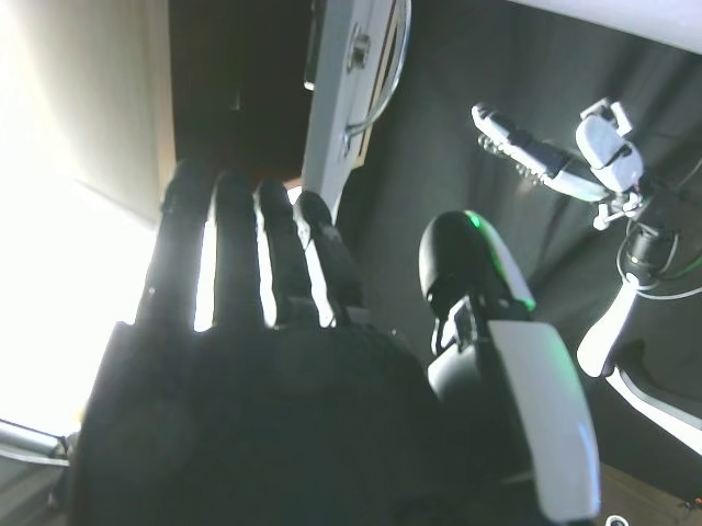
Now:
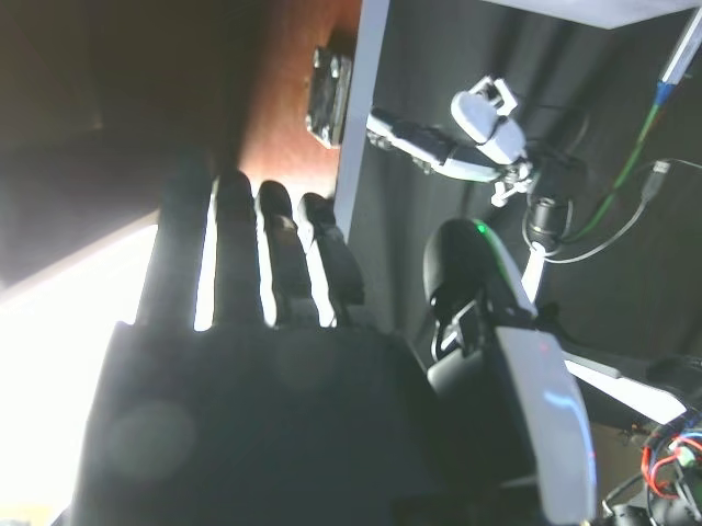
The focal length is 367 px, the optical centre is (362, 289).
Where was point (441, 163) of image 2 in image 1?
[552, 176]
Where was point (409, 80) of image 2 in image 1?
[516, 95]
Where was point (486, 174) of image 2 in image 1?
[593, 193]
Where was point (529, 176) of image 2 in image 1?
[642, 199]
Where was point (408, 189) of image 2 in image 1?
[495, 203]
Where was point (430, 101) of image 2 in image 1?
[534, 118]
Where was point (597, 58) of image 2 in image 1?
out of view
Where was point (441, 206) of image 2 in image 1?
[526, 225]
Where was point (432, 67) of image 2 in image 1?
[543, 84]
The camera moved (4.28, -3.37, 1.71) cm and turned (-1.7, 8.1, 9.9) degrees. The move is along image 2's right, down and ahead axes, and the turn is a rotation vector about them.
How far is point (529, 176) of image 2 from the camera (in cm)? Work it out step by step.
In image 1: (642, 199)
Lens distortion: too large to triangulate
Estimated depth ≈ 45.7 cm
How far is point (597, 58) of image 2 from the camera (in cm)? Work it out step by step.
In image 1: out of view, so can't triangulate
Estimated depth ≈ 70.0 cm
